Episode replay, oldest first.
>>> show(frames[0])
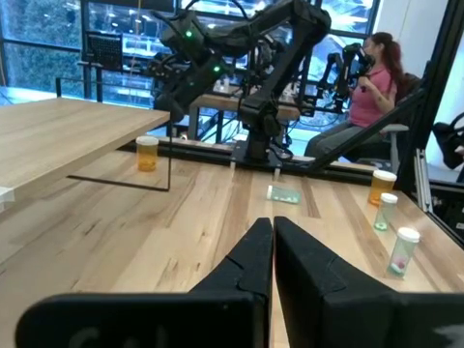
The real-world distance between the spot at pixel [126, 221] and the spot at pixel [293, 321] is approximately 0.429 meters.
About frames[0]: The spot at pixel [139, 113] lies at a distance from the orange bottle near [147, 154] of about 0.175 meters.
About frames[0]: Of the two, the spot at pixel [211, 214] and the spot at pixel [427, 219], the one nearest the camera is the spot at pixel [211, 214].
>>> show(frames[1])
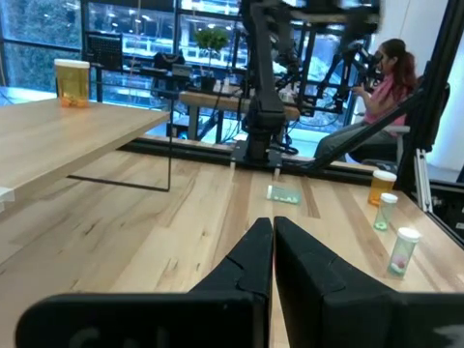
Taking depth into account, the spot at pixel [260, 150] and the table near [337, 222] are 0.276 meters apart.
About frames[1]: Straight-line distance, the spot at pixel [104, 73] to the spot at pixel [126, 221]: 4.202 meters.
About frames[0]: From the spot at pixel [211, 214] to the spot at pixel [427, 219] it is 0.428 meters.
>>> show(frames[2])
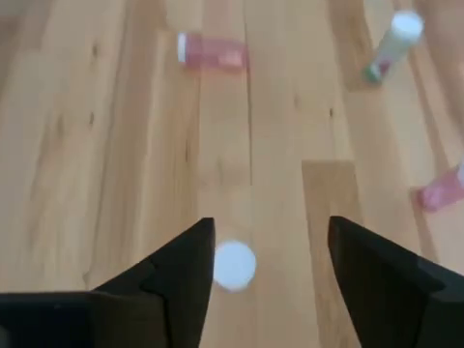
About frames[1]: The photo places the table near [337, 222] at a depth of 0.544 meters.
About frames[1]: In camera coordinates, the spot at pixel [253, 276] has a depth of 0.064 meters.
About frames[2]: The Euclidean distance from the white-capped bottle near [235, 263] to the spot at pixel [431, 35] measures 0.333 meters.
